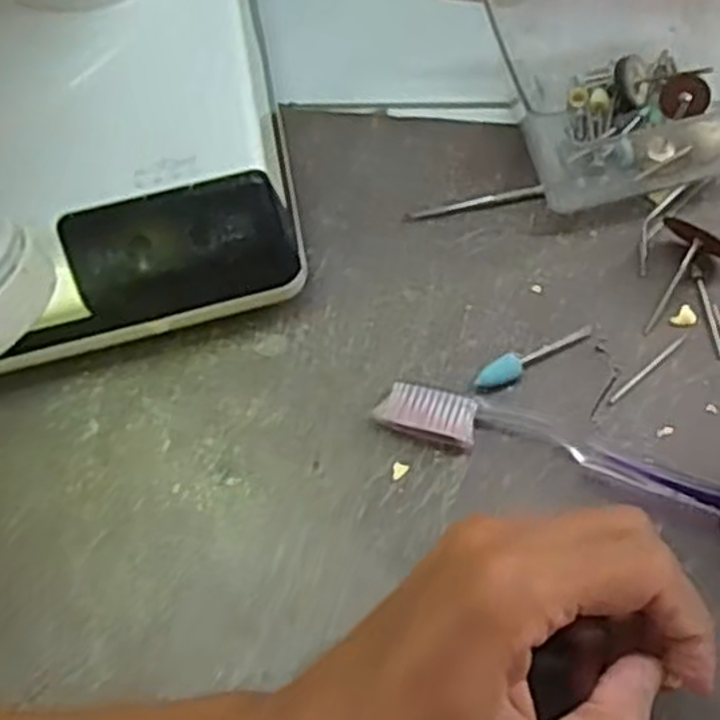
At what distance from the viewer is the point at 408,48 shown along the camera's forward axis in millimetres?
462

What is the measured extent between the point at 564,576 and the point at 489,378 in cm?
11.4

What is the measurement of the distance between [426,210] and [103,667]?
0.21 m

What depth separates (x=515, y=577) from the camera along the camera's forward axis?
24.1 centimetres

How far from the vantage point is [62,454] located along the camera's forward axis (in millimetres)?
370

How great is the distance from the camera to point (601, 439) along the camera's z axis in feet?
1.07

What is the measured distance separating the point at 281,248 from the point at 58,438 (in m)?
0.11

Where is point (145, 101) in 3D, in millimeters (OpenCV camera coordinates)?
(-82, -104, 361)

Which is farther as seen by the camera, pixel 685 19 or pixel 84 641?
pixel 685 19

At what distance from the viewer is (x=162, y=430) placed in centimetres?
36.6

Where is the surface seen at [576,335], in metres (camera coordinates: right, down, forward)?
(0.087, -0.011, 0.347)

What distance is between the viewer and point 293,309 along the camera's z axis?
1.235 feet

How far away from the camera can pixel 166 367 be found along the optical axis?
0.38m

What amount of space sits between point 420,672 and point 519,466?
0.11 metres

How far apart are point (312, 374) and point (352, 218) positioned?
0.245 ft

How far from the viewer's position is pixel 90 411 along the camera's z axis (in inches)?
14.79

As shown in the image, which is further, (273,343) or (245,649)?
(273,343)

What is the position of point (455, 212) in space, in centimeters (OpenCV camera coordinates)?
(4.3, -6.6, 38.3)

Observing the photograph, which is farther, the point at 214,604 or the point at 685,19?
the point at 685,19

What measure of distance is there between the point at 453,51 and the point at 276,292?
0.20 metres

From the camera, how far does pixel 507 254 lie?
37.0 centimetres
